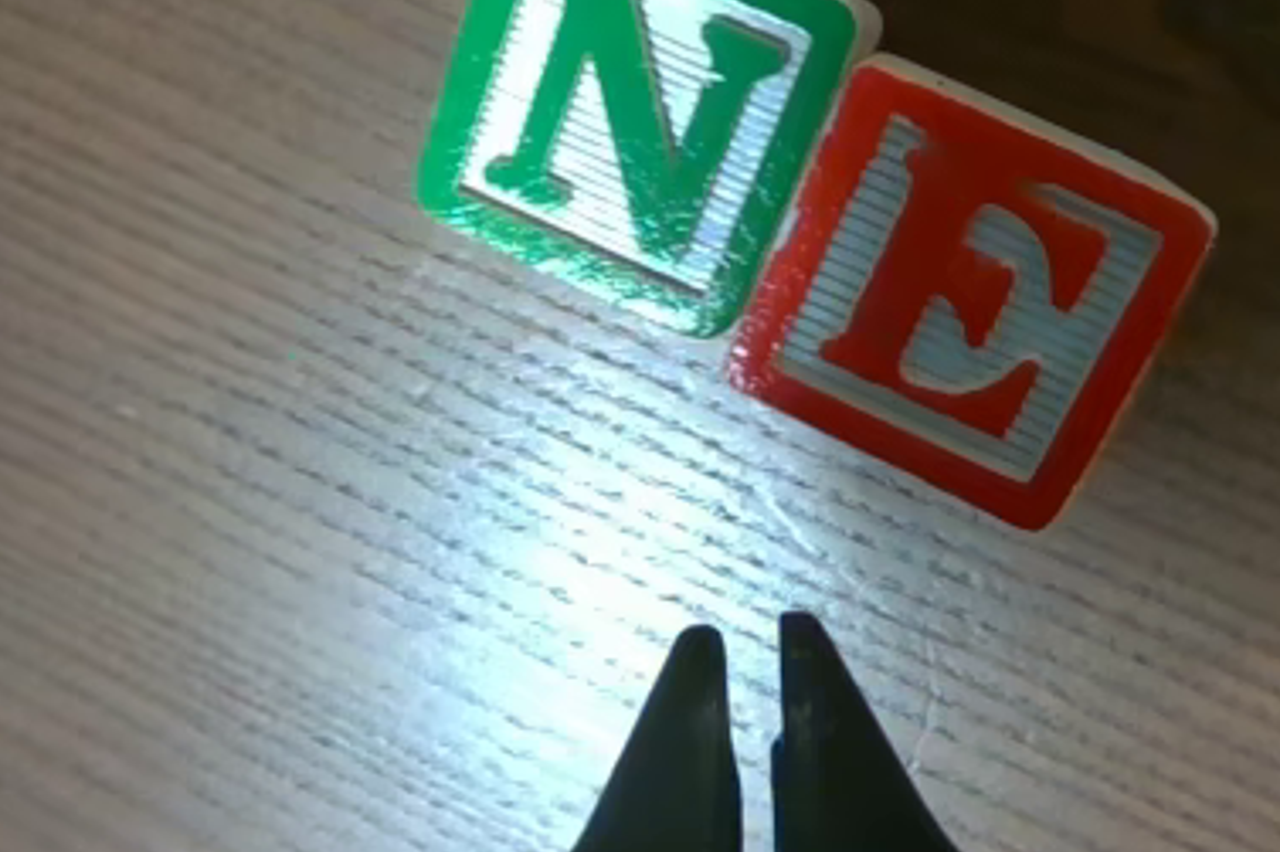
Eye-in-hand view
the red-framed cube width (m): 0.029
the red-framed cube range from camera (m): 0.085
